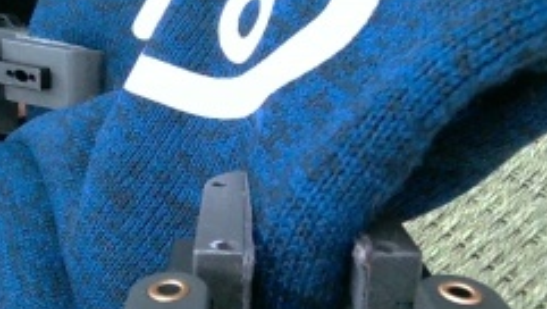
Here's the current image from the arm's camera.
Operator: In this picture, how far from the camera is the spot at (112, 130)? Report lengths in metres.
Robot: 0.124 metres.
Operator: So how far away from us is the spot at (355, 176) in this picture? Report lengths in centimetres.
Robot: 7.6 centimetres.
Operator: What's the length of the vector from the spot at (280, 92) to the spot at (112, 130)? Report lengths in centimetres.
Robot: 5.2 centimetres.
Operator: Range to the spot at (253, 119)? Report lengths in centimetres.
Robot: 9.9 centimetres.
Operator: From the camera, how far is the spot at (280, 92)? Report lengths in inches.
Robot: 3.7 inches.
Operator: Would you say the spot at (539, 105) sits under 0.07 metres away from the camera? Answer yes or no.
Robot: No.
